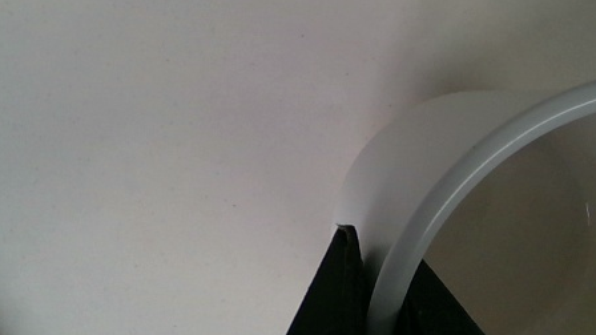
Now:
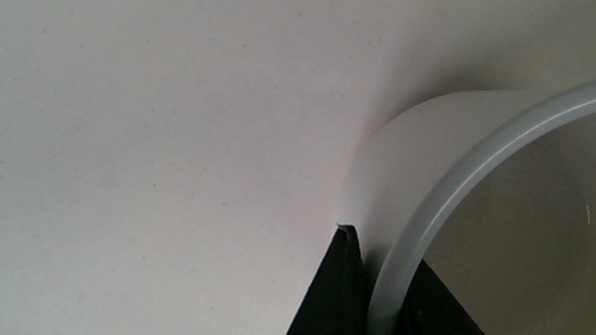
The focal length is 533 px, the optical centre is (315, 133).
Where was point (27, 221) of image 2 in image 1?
[57, 222]
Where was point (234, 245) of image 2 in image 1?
[244, 243]
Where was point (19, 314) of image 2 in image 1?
[49, 307]
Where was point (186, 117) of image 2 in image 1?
[200, 128]
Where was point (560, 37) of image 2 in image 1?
[536, 54]
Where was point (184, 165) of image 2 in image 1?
[198, 171]
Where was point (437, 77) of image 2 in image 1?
[425, 91]
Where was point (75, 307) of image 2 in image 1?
[99, 301]
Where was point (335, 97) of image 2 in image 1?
[334, 109]
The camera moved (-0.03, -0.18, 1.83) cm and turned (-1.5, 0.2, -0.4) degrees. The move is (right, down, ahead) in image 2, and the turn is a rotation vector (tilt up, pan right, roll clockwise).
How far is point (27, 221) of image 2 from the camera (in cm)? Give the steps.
In image 1: (57, 222)
Lens distortion: small
With the camera's turn undone = (57, 222) rotated by (1.5, -0.2, 0.4) degrees = (55, 206)
Disparity in x = 55 − 27 = 28 px
Pixels from centre = 55 − 315 = -260 px
Depth = (focal length × move right − pixels from centre × move ahead) / disparity = (533 × (-0.03) − (-260) × 1.83) / 28 = (-15.99 − (-475.8)) / 28 = 459.81 / 28 = 16.4 cm
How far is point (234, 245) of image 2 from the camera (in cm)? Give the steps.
In image 1: (244, 243)
Lens distortion: small
With the camera's turn undone = (244, 243) rotated by (1.5, -0.2, 0.4) degrees = (242, 228)
Disparity in y = 228 − 245 = -17 px
Pixels from centre = 228 − 133 = 95 px
Depth = (focal length × move down − pixels from centre × move ahead) / disparity = (533 × (-0.18) − 95 × 1.83) / (-17) = (-95.94 − 173.85) / (-17) = -269.79 / (-17) = 15.9 cm
